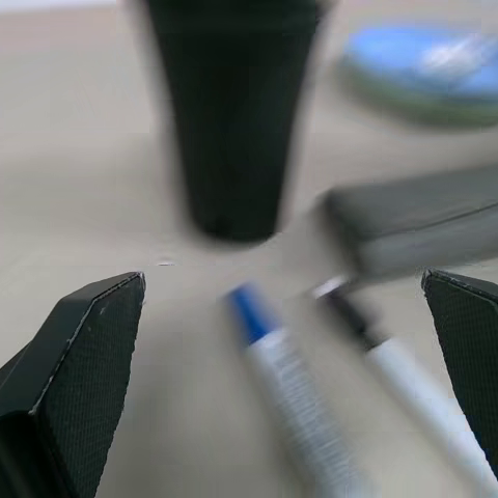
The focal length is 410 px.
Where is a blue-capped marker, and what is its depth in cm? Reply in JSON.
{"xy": [314, 438], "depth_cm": 15.0}
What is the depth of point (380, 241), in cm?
20.0
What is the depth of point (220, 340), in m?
0.183
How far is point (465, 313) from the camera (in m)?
0.084
